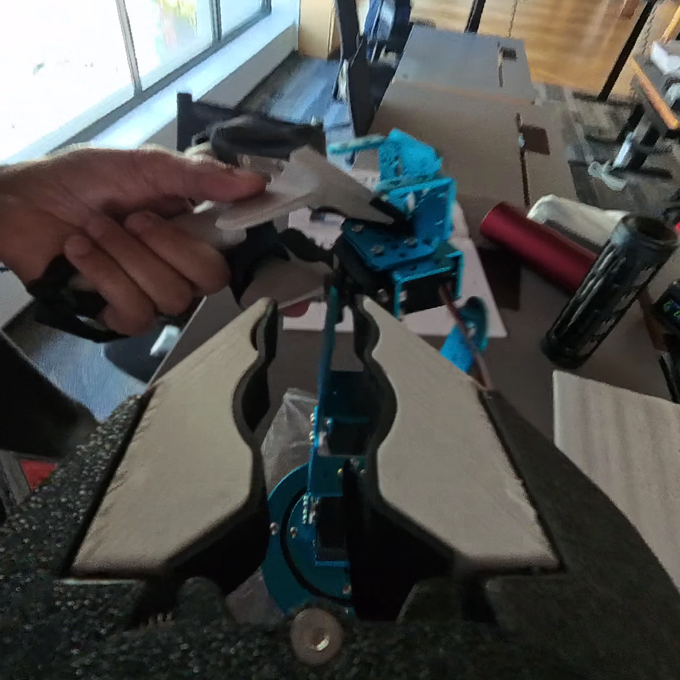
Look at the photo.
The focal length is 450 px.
So how far away from us is the point at column 604, row 470 in this picture? Answer: approximately 46.5 cm
How far does the camera sit from the point at column 194, row 442? Answer: approximately 8.1 cm
Give me the depth of the point at column 8, row 324. Answer: approximately 184.4 cm
Would the point at column 640, row 514 be more than 20 cm from the camera in this shot? Answer: yep
Compared to the point at column 224, row 588, how much farther from the lens is the point at column 638, row 376? Answer: approximately 49.5 cm
How long would a straight line from the point at column 224, row 588 to the point at column 638, row 376 be? Answer: approximately 62.5 cm
Guess how far the point at column 277, row 68 is from the lens. Answer: approximately 435.6 cm
